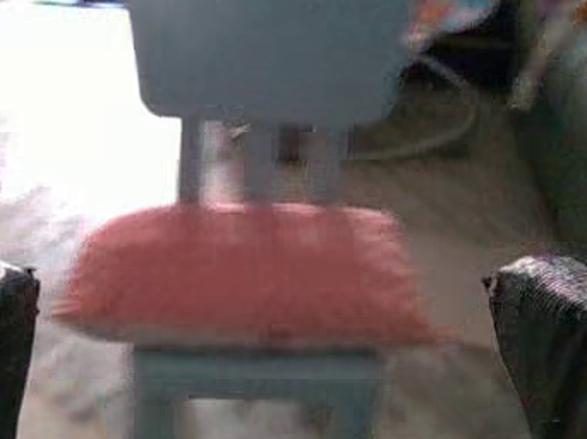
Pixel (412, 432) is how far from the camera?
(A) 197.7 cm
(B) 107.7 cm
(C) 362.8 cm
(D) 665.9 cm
B
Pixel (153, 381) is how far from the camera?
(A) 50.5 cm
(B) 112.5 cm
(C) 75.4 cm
C
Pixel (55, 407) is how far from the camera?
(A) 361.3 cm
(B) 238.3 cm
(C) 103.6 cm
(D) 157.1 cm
C
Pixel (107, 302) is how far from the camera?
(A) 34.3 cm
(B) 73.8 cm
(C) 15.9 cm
B
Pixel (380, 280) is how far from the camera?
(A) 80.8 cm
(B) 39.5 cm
A
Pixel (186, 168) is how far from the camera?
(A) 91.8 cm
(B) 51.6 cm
A
